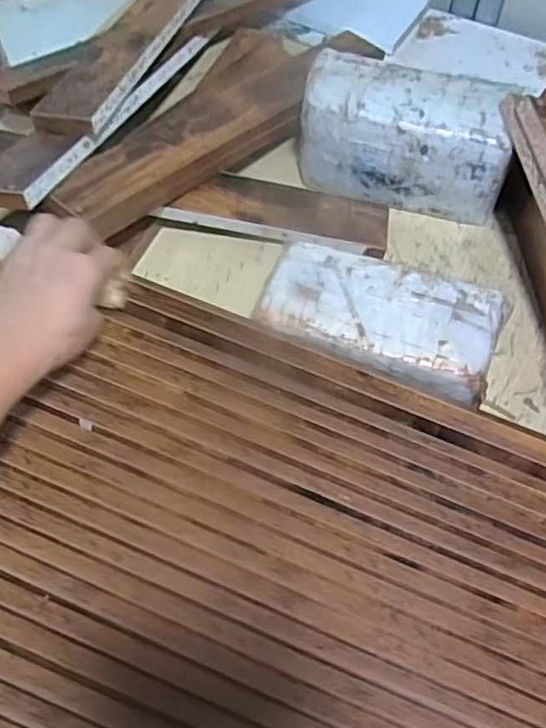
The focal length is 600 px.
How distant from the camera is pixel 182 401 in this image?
0.474 m

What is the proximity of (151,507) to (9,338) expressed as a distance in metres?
0.148

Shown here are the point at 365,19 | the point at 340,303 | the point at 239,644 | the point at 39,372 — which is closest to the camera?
the point at 239,644

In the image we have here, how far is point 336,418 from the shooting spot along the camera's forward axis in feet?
1.540

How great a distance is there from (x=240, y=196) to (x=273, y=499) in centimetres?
34.5

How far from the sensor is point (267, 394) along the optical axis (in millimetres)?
479

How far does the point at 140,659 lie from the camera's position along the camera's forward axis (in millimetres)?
361

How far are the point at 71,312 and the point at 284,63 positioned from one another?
0.465 meters

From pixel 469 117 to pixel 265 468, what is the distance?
0.406m

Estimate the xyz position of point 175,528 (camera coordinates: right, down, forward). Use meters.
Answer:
(-0.069, 0.118, 0.411)

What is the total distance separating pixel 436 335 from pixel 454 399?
57 mm

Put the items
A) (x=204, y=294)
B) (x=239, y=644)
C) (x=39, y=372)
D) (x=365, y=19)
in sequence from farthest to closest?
(x=365, y=19), (x=204, y=294), (x=39, y=372), (x=239, y=644)

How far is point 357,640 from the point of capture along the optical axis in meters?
0.370

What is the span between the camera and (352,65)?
2.157 feet

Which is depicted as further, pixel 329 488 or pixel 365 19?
pixel 365 19

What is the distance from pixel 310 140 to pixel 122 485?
1.368ft

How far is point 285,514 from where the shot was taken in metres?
0.420

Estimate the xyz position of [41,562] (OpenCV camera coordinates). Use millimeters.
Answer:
(-159, 137, 396)

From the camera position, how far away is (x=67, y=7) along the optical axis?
37.40 inches

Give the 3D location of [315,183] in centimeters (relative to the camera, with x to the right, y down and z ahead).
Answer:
(4.8, -19.4, 68.8)

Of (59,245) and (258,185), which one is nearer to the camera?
(59,245)

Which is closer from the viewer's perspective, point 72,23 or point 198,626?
point 198,626

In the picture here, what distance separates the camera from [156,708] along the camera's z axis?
1.127ft
